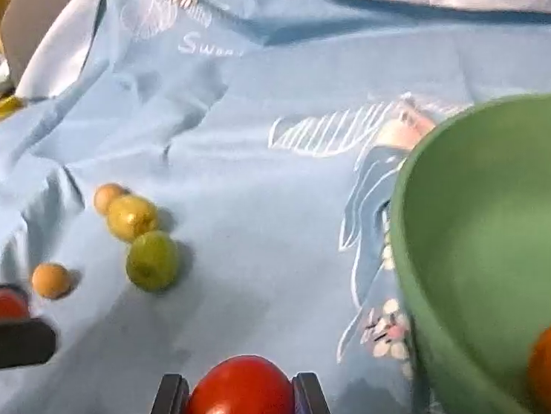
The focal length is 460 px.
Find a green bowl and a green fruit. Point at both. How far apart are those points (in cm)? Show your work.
Green bowl: pixel (486, 190), depth: about 21.3 cm
Green fruit: pixel (152, 260), depth: about 26.8 cm
Offset across the image: about 18.5 cm
Depth offset = 26.8 - 21.3 = 5.5 cm
Total distance = sqrt(offset across the image^2 + depth offset^2) = sqrt(18.5^2 + 5.5^2) = 19.3 cm
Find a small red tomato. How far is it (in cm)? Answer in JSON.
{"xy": [239, 411], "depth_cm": 10.3}
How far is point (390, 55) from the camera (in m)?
0.42
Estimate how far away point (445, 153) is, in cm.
19.2
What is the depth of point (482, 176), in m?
0.21
